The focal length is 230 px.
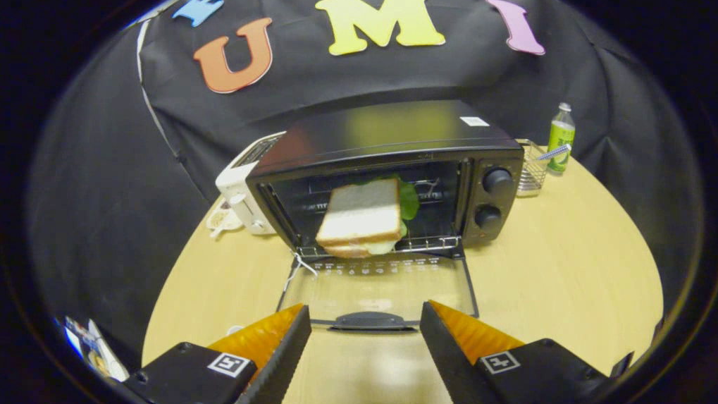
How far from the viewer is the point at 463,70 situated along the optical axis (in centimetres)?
50.3

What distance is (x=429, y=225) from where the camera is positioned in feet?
1.084

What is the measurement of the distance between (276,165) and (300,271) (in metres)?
0.200

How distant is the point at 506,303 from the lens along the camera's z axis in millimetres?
219

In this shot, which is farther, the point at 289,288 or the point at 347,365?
the point at 289,288

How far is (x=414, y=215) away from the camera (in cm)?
35.2

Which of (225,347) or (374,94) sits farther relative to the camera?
(374,94)

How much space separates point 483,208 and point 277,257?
34.7 centimetres

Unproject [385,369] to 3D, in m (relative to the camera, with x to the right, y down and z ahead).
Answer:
(0.027, 0.213, 0.184)

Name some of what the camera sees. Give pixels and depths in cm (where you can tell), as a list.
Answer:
- white pop-up toaster [241,192]: 35.0 cm
- round wooden table [565,272]
- wire basket [530,170]
- green bottle [560,137]
- black toaster oven [394,146]: 23.0 cm

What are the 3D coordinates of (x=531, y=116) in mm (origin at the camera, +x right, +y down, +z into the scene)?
(580, -354, 547)

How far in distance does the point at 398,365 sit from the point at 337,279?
169 millimetres

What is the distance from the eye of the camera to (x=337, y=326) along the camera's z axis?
238mm

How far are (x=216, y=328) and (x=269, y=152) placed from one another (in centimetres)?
32.9

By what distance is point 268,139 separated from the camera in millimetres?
465

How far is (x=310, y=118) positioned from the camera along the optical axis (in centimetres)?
39.7

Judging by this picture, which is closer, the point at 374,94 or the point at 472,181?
the point at 472,181

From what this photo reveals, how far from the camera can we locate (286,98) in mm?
595
